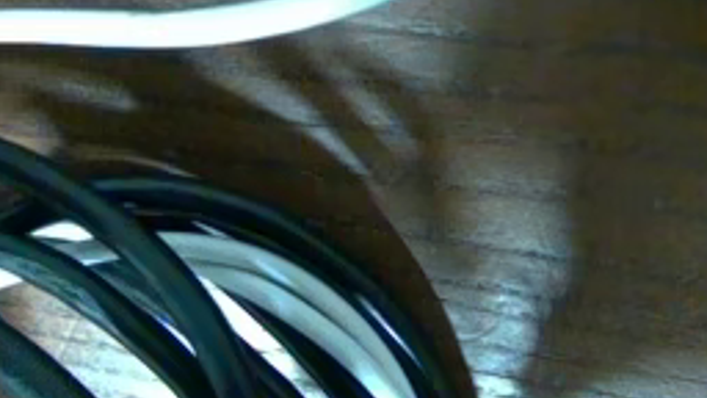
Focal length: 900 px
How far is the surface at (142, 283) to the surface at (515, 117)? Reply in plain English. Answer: That's roughly 45 mm.
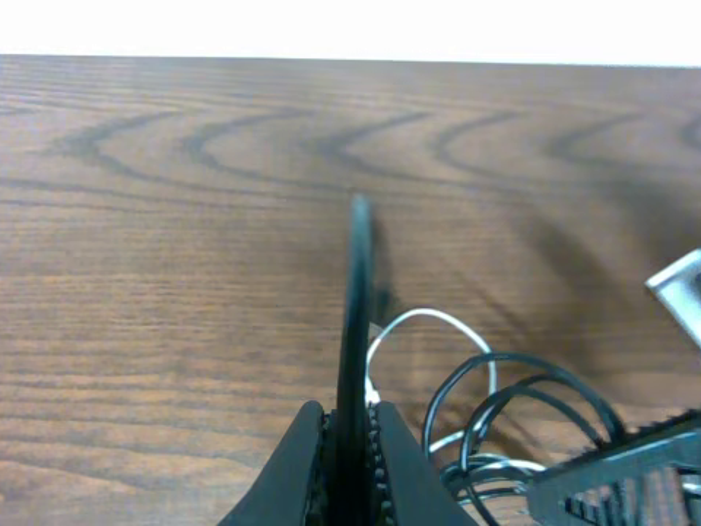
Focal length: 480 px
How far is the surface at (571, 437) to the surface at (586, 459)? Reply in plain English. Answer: That's roughly 131 mm.
